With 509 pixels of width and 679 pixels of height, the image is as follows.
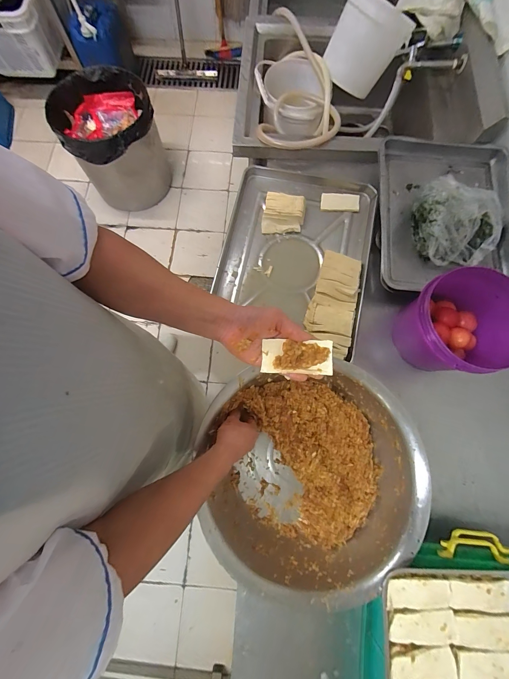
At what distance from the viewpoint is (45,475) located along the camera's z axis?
0.231 meters

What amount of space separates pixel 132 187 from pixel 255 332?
1531 mm

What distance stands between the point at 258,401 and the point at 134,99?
1.650 meters

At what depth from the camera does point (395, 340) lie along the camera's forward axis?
78.7 cm

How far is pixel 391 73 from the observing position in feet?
3.391

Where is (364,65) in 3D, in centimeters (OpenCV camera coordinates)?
(36.4, -91.6, 94.5)

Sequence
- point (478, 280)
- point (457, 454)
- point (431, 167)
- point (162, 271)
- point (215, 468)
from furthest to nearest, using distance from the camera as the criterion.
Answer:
point (431, 167), point (457, 454), point (478, 280), point (215, 468), point (162, 271)

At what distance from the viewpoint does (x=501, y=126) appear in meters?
0.813

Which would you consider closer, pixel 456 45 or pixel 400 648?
pixel 400 648

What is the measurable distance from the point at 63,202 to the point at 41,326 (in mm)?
187

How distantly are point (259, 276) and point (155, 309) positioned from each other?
0.469 meters

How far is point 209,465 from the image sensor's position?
19.63 inches

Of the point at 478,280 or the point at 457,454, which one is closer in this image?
the point at 478,280

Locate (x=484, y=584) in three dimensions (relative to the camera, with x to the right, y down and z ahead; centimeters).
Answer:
(41.1, 43.9, 54.5)

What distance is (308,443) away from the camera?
0.675 meters

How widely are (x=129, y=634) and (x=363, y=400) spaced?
1561 millimetres

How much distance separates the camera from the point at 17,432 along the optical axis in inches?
8.43

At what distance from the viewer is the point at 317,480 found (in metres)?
0.665

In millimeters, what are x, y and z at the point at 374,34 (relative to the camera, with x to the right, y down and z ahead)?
(363, -931, 864)

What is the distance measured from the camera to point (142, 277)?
0.412m

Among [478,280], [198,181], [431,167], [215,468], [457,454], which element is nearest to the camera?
[215,468]

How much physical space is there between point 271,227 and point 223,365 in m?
0.860

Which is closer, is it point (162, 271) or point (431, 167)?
point (162, 271)
